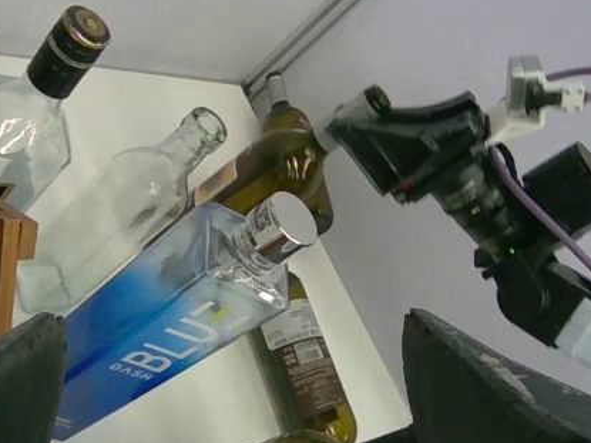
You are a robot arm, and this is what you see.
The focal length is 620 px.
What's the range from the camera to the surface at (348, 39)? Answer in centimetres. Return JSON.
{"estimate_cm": 95.1}
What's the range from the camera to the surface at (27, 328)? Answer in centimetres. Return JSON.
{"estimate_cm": 12.2}
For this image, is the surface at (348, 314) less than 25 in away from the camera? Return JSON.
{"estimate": false}
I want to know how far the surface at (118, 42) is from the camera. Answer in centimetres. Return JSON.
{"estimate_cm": 77.4}
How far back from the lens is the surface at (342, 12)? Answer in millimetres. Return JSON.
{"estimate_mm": 940}
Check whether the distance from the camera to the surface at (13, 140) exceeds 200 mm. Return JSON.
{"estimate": true}
